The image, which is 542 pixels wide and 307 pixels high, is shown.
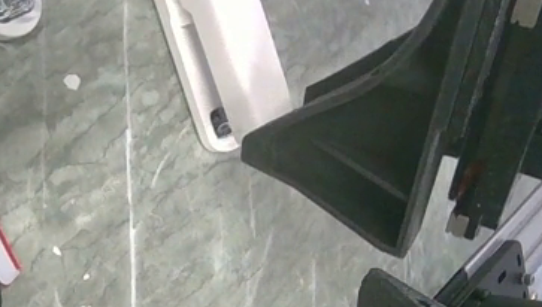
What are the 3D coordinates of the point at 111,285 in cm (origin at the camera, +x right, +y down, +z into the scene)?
(-6.8, 5.6, 26.6)

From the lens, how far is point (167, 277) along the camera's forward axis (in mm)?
289

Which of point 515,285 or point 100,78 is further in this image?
point 515,285

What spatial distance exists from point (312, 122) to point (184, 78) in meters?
0.087

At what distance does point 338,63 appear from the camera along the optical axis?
39.4 cm

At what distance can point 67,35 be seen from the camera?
257 mm

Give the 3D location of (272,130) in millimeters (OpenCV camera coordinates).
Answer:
(0, -9, 249)

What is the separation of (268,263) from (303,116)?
0.408ft

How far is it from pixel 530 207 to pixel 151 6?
0.439 metres

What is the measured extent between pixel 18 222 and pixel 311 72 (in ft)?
0.639

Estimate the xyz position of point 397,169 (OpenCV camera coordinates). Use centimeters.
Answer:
(4.3, 0.6, 22.8)

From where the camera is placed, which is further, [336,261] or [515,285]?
[515,285]

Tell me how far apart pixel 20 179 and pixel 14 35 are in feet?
0.177

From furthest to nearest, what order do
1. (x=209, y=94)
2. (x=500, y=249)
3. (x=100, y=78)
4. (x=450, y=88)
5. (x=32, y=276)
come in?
(x=500, y=249) > (x=209, y=94) > (x=100, y=78) > (x=32, y=276) > (x=450, y=88)

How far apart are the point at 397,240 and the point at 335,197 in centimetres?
2.9

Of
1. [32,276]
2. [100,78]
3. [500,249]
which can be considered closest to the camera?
[32,276]

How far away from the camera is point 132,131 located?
278 mm

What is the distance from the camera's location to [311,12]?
0.377 metres

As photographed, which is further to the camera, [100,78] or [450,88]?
[100,78]

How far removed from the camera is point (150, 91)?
11.30 inches

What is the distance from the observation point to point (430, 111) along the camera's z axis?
0.692 feet

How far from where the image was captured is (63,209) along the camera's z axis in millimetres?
250

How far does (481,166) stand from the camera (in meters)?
0.214
